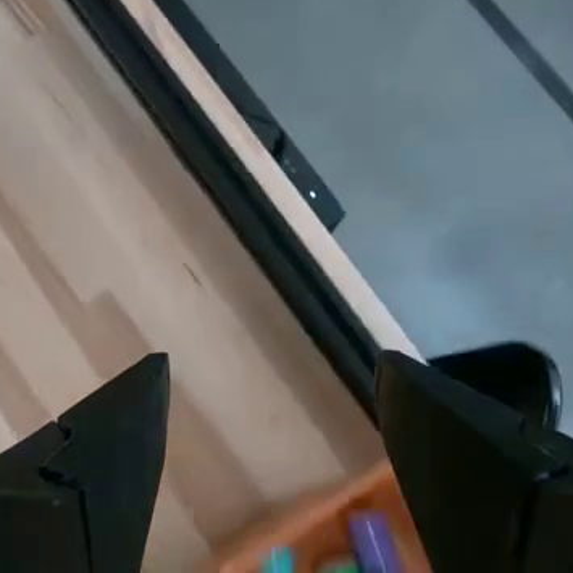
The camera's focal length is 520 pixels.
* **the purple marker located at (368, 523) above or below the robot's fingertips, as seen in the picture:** below
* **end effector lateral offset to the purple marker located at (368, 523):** right by 50 mm
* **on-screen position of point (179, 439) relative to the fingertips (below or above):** below
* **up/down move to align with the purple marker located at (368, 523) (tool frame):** down by 124 mm
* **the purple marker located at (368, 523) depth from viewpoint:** 230 mm
